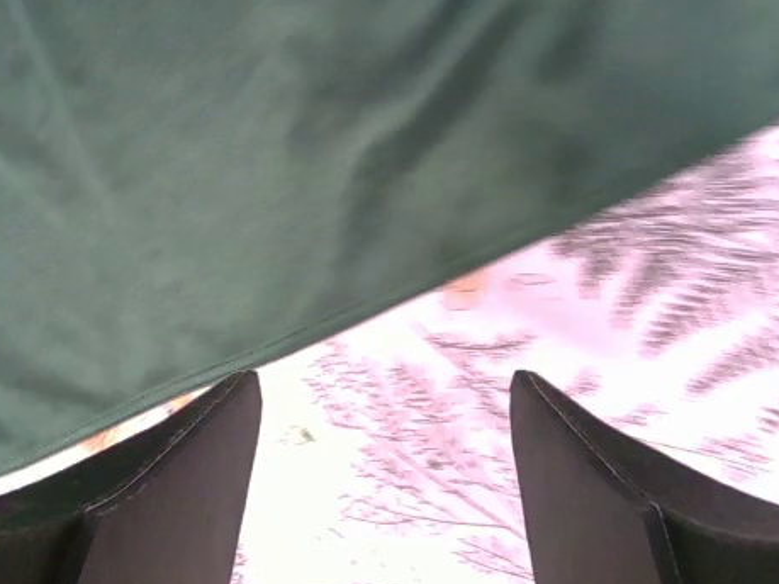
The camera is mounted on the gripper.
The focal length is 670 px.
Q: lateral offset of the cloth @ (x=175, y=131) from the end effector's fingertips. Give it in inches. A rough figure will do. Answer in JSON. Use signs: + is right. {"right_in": -3}
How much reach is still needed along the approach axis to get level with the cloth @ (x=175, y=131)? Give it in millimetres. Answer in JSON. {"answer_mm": 126}
